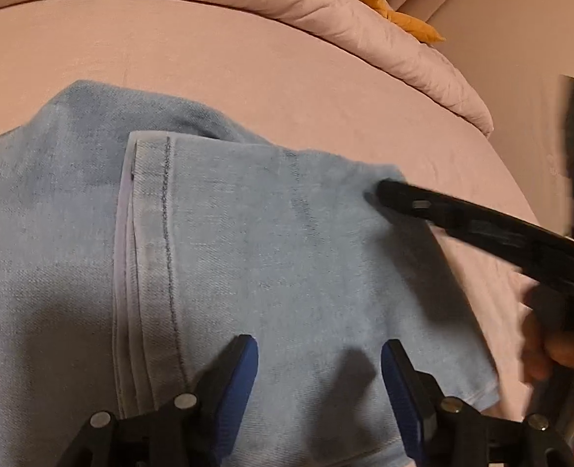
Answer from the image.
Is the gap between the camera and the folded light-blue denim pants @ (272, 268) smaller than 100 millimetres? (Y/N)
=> N.
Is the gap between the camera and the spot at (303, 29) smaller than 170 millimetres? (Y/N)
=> N.
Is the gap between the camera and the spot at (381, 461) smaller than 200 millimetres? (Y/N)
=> Y.
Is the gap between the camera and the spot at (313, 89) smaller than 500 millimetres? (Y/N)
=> Y.
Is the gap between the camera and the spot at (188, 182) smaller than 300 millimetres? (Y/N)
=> Y.
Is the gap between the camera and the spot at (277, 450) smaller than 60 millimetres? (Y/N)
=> N.
